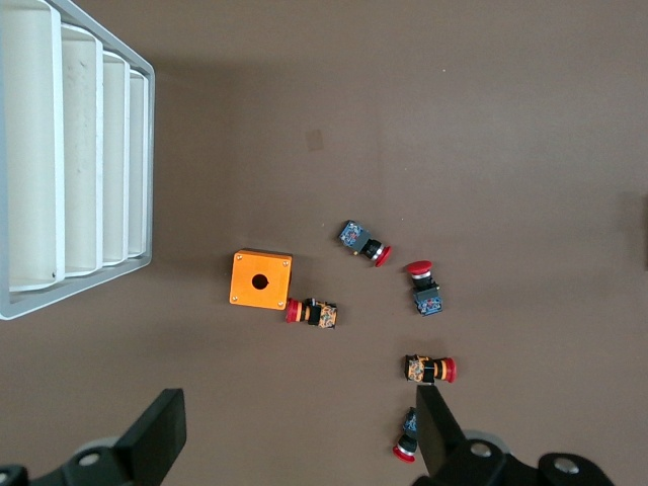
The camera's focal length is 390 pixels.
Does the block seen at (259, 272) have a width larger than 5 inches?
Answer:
Nope
